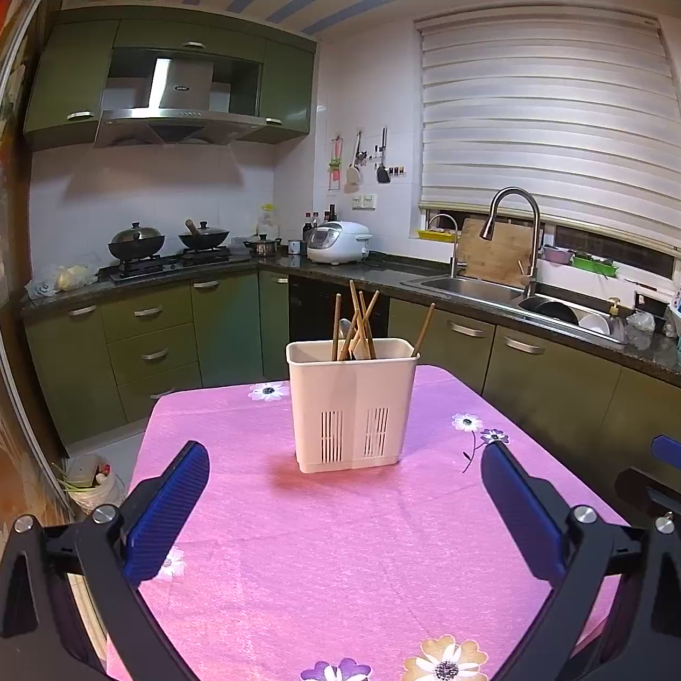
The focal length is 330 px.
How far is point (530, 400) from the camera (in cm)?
87.8
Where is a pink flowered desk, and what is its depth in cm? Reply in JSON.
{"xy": [337, 565], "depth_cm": 27.6}
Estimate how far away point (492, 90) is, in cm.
112.9
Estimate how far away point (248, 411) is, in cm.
53.1
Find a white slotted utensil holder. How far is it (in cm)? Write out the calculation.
Pixel: (353, 406)
Endpoints: (292, 408), (409, 397)
Apparent size = sqrt((409 - 292)**2 + (408 - 397)**2) = 118 px
Actual size ~ 13.5 cm
Depth = focal length * actual size / apparent size = 330 * 13.5 / 118 = 37.8 cm
